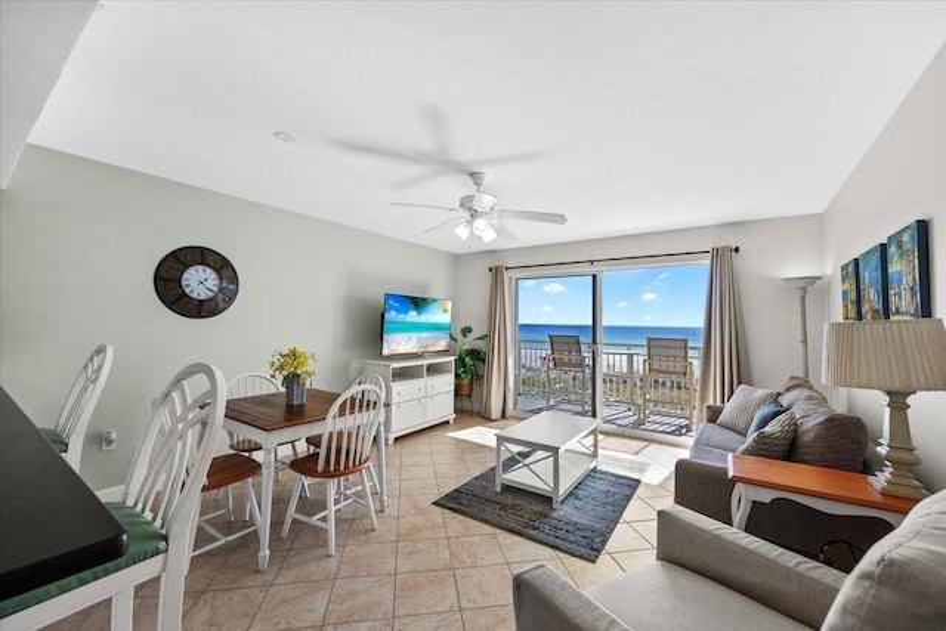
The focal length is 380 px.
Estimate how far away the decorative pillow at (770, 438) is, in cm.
189.7
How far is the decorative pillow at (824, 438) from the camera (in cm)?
171.1
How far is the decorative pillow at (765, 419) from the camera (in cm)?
239.8
